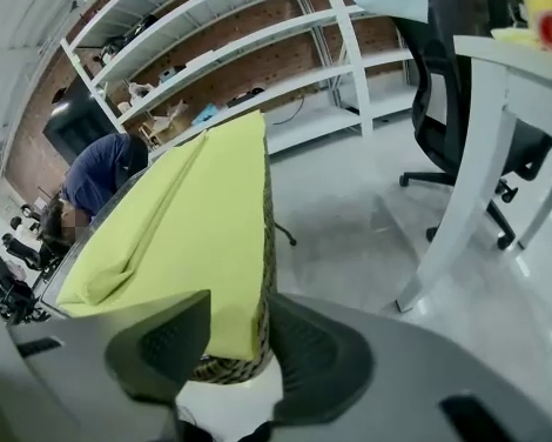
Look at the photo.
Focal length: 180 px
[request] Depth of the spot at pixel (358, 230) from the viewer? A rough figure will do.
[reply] The depth is 0.9 metres.
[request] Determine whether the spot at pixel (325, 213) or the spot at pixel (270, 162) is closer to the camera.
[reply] The spot at pixel (325, 213), by the look of it.
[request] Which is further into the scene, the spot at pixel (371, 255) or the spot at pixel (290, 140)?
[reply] the spot at pixel (290, 140)
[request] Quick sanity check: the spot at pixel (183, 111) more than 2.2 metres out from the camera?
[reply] No.
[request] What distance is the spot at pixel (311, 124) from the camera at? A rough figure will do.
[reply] About 1.5 metres from the camera.
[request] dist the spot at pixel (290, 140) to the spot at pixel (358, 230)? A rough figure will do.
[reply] Roughly 0.9 metres.
